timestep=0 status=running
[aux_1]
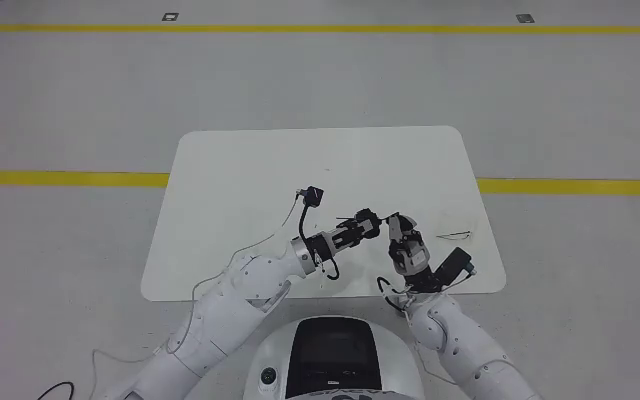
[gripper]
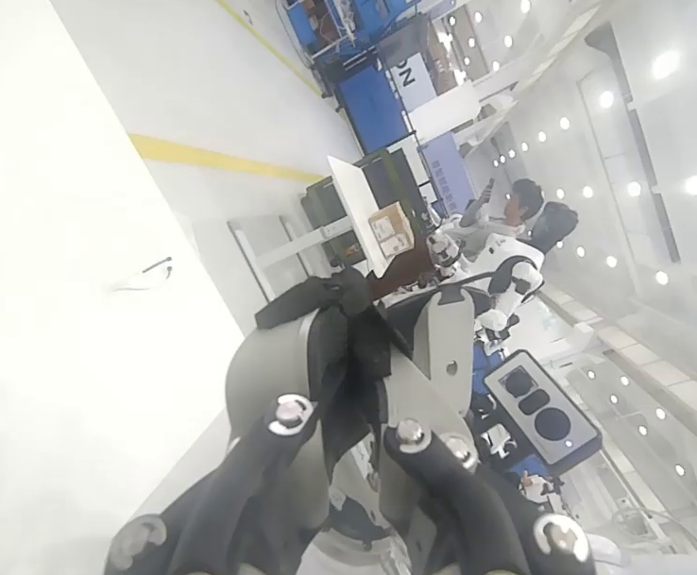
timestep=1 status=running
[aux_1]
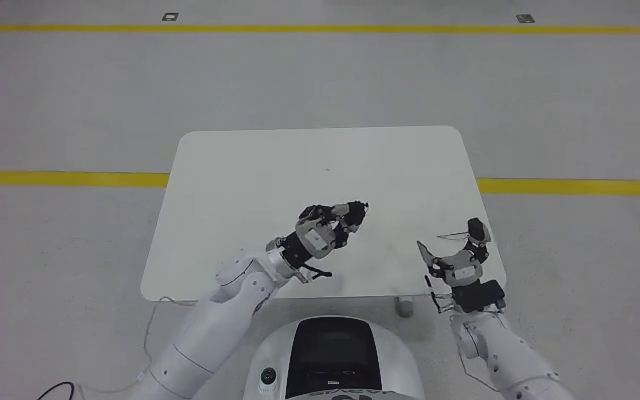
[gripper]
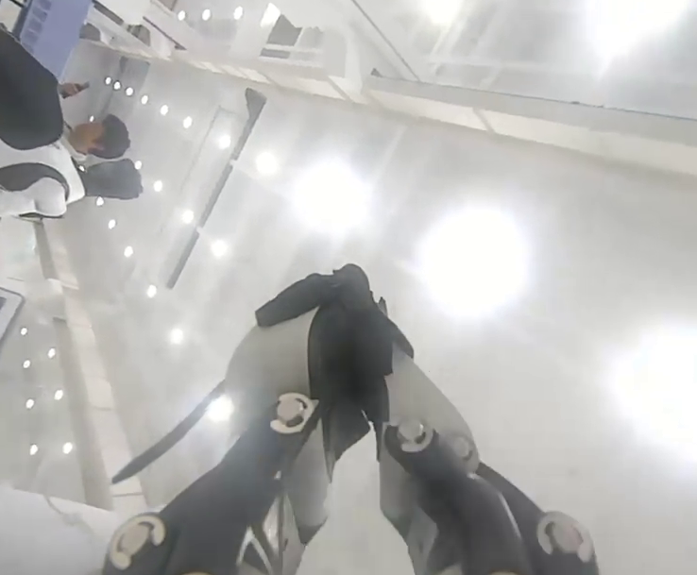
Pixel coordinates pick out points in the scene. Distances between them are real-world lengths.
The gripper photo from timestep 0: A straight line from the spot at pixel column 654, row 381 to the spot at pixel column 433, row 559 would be 7.02 m long.
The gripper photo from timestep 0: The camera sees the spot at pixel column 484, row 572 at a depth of 0.06 m.
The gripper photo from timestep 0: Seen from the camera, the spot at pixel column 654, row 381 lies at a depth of 5.56 m.
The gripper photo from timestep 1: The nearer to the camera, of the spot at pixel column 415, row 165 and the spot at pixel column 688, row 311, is the spot at pixel column 688, row 311.
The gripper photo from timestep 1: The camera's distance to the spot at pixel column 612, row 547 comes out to 3.21 m.
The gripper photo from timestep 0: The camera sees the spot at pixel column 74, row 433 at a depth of 0.30 m.
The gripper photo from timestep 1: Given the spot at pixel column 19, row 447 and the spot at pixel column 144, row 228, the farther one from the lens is the spot at pixel column 144, row 228.
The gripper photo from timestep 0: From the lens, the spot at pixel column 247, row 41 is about 3.66 m away.
